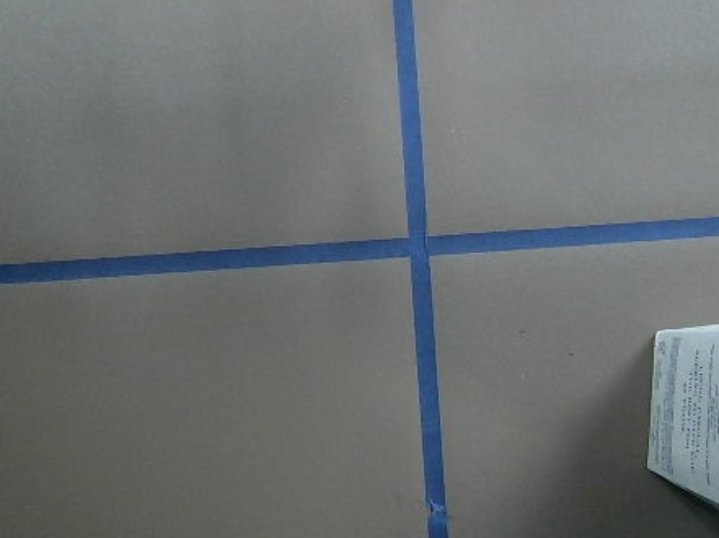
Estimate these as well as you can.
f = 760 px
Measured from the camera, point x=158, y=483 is 38.3 centimeters away.
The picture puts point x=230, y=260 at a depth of 39.0 centimeters.
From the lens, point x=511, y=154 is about 38.5 centimeters away.
